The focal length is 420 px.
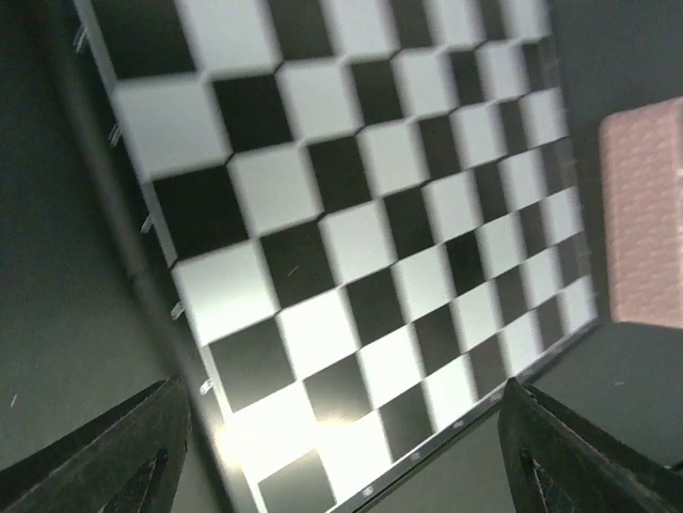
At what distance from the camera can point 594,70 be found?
32.2 centimetres

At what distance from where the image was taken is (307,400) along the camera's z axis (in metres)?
0.183

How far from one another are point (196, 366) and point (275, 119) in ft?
0.342

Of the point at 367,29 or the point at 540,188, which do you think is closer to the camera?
the point at 367,29

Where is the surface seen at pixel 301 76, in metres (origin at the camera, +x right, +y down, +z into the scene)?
(-0.018, -0.078, 0.177)

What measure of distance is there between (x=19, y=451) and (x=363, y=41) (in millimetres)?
212

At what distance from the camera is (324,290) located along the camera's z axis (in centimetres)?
18.6

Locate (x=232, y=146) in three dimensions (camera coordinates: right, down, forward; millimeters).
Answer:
(-43, -44, 163)

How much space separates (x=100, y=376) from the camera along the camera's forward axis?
155 mm

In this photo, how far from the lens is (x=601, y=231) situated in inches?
12.72

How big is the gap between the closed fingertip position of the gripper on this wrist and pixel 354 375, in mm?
102

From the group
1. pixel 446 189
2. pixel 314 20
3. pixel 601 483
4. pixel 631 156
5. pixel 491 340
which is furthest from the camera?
pixel 631 156

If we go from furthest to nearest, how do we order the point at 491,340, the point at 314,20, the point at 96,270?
1. the point at 491,340
2. the point at 314,20
3. the point at 96,270

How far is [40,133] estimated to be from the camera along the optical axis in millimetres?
143

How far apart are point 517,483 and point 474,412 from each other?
0.165 metres

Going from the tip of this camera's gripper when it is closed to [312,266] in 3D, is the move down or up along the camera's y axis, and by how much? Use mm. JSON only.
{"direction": "up", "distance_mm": 30}

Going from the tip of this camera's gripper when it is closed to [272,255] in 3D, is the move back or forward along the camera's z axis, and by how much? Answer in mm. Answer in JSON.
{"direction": "forward", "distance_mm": 78}

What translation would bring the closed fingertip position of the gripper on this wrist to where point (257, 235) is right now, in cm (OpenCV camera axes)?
(-3.5, -4.3, 7.4)

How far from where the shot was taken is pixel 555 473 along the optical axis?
0.070 metres

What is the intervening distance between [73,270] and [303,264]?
0.086 metres

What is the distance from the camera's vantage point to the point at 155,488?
0.080 metres

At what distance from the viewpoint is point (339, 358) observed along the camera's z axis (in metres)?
0.191

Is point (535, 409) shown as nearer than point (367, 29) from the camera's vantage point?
Yes

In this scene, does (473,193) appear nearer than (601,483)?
No

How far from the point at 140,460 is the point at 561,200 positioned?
281mm

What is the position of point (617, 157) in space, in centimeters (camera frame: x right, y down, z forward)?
(21.5, -7.9, 32.3)

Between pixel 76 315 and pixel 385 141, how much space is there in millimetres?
149
